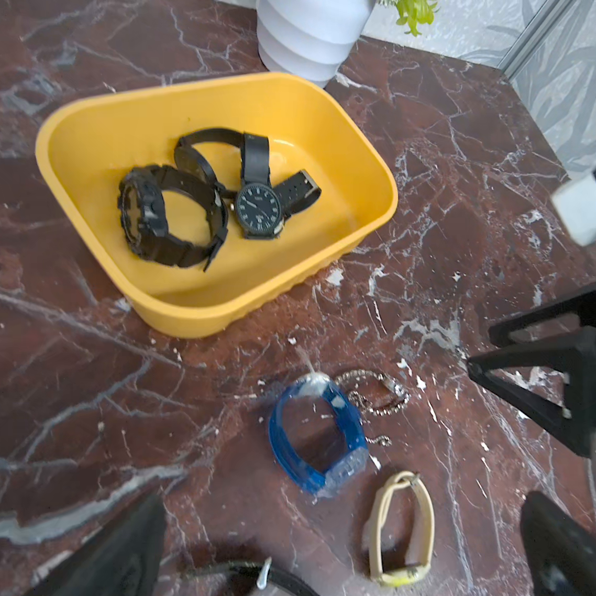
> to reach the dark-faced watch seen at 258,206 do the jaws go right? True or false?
false
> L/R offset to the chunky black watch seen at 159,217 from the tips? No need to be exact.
5 inches to the left
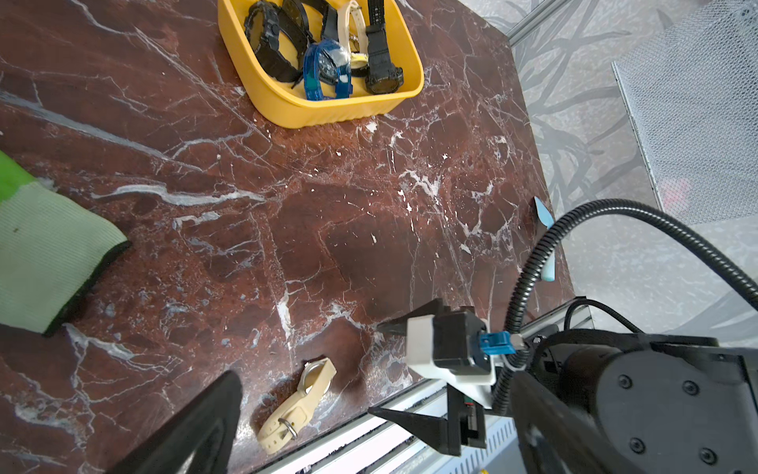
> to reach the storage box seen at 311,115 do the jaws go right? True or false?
false
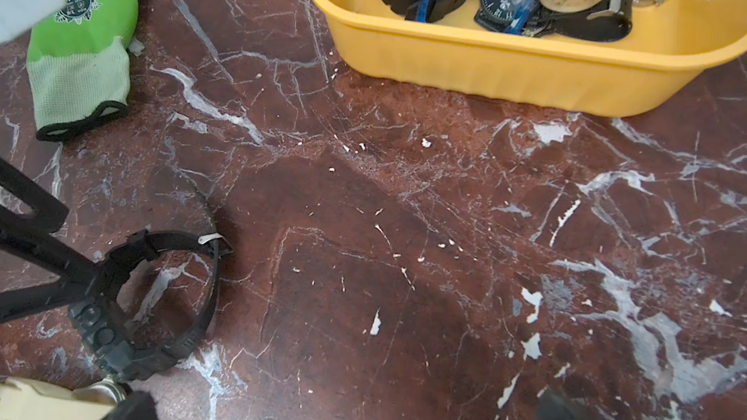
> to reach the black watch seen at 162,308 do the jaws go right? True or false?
false
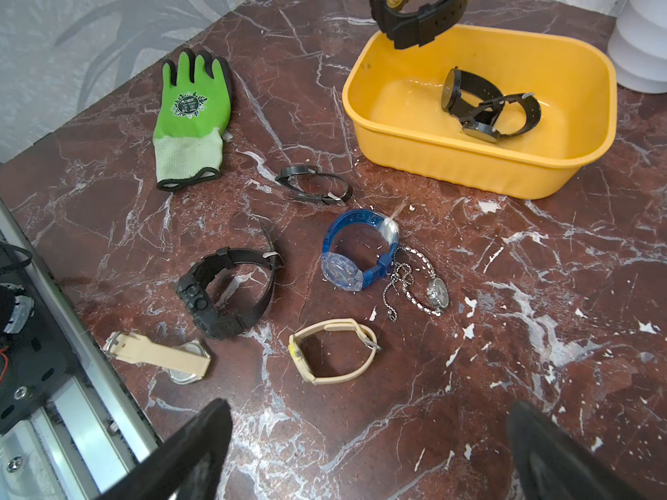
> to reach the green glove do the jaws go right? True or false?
false
